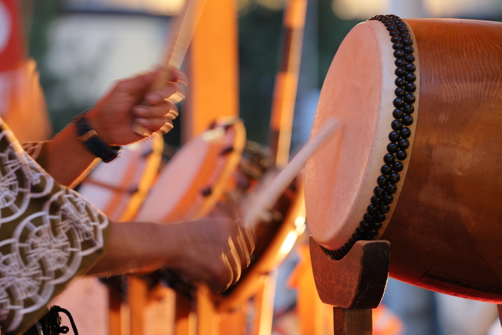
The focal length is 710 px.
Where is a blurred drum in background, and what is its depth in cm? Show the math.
Position in the image: (195, 175)
Edge pixels: (152, 221), (243, 124)
Size in pixels = √((243 - 152)² + (221 - 124)²) = 133 px
Actual size ≈ 30.7 cm
Depth = focal length × actual size / size in pixels = 710 × 30.7 / 133 = 163.9 cm
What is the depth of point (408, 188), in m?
0.951
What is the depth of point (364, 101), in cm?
97.5
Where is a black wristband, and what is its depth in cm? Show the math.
Position in the image: (94, 140)
Edge pixels: (75, 117), (112, 160)
Size in pixels = √((112 - 75)² + (160 - 117)²) = 57 px
Actual size ≈ 8.6 cm
Depth = focal length × actual size / size in pixels = 710 × 8.6 / 57 = 107.1 cm
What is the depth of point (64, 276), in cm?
87.1
